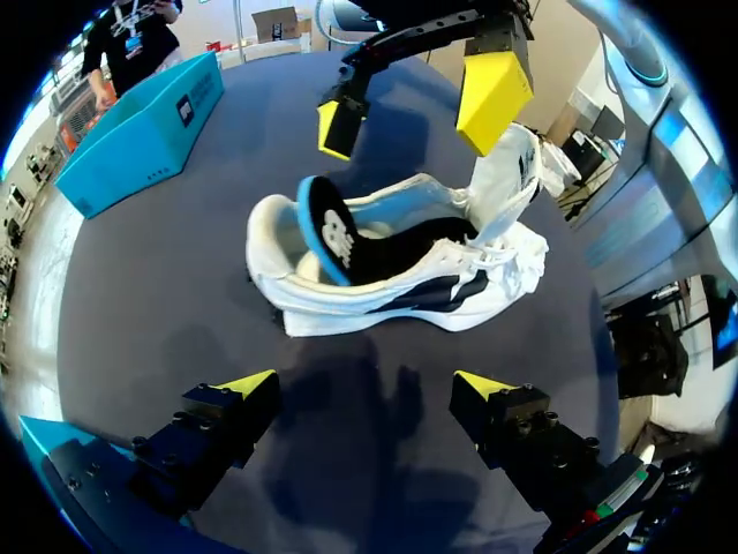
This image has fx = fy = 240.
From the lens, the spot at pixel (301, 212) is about 11.0cm away.
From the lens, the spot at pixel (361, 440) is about 18.2cm away.
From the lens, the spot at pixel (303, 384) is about 19.6cm away.
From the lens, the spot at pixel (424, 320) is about 23.0cm away.
